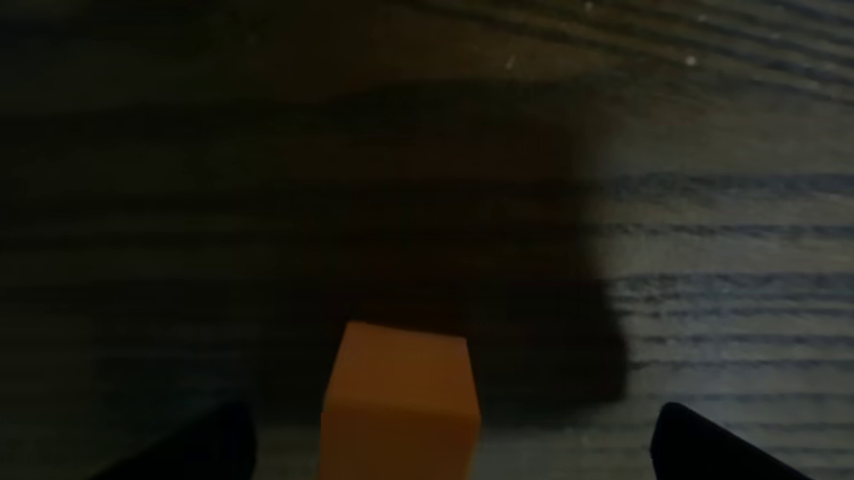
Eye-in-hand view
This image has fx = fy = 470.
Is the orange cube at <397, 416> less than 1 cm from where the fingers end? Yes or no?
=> No.
